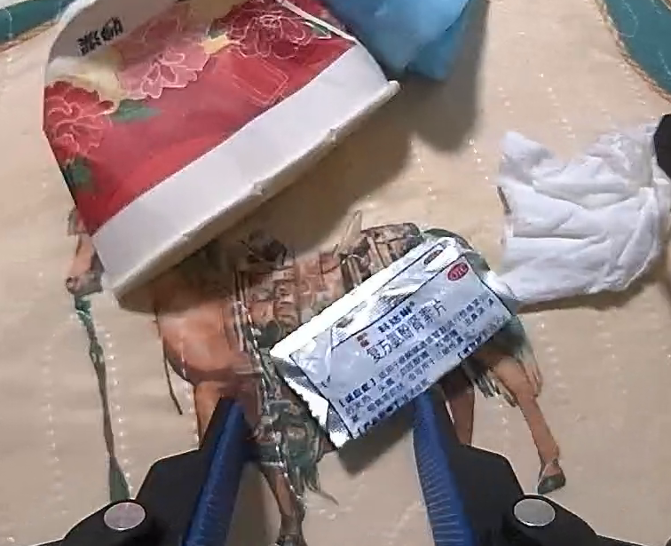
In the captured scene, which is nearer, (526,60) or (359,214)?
(359,214)

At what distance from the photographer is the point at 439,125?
165 millimetres

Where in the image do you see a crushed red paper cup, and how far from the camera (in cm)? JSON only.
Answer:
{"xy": [200, 116], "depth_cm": 13.4}

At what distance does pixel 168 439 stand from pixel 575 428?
10.2 centimetres

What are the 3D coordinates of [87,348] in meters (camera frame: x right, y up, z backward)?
(-0.064, -0.019, -0.130)

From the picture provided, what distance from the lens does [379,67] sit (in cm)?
15.0

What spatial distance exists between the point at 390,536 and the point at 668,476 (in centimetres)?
7.9

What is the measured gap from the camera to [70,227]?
5.62 inches

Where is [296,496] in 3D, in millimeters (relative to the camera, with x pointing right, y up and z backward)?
(-9, -52, -119)

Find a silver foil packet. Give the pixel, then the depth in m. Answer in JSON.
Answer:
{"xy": [394, 343], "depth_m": 0.124}

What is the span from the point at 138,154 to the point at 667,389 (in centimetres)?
15.8

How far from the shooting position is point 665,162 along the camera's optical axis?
0.122 metres

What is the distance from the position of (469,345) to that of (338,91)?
0.075m

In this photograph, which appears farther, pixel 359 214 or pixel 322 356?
pixel 359 214

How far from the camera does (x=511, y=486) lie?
0.276 feet

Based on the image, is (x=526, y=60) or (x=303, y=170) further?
(x=526, y=60)

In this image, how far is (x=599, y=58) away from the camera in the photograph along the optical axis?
180 millimetres

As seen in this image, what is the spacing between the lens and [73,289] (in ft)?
0.446

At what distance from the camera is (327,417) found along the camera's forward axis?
4.73 inches
